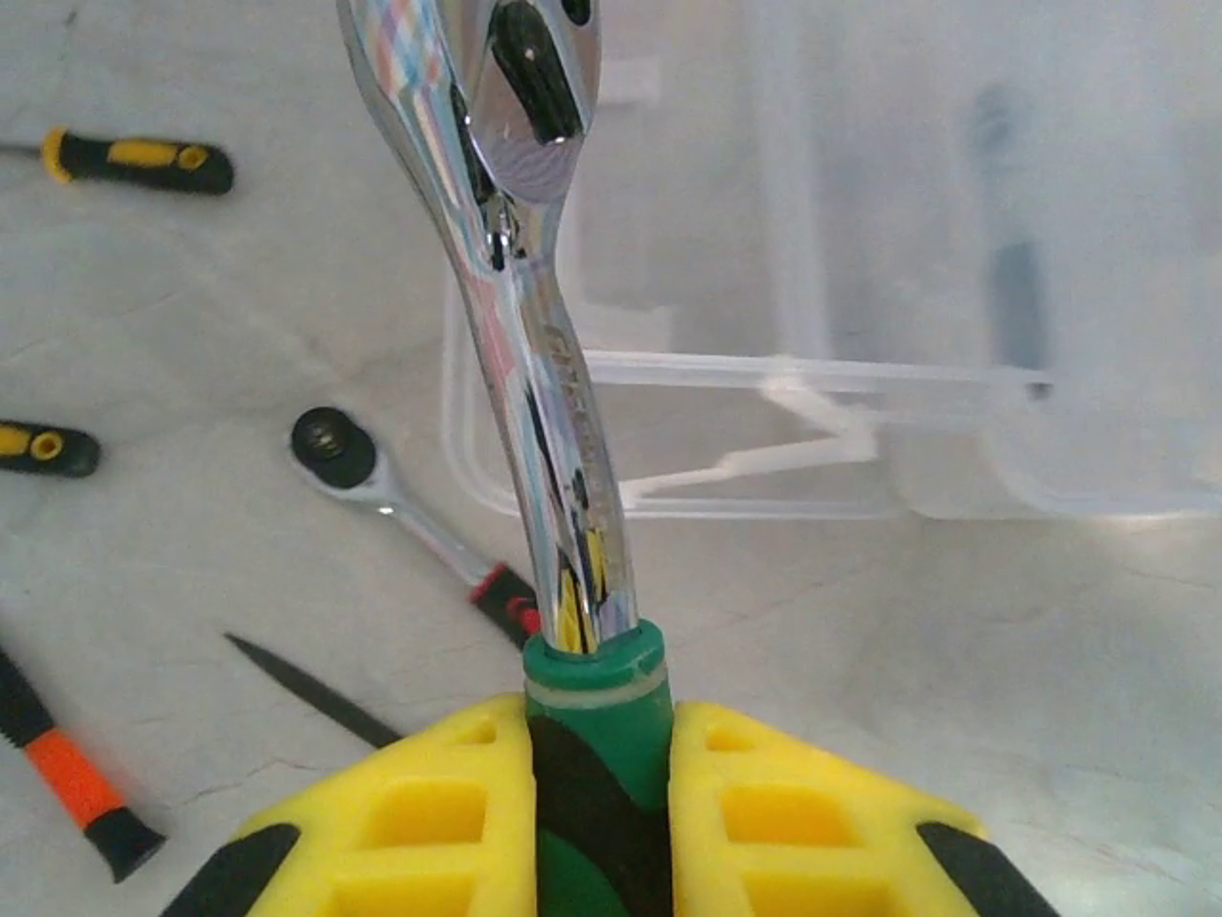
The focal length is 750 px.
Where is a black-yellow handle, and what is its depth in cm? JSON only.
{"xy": [184, 167], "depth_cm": 25.8}
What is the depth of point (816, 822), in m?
0.071
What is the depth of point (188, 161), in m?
0.259
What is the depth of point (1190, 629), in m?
0.314
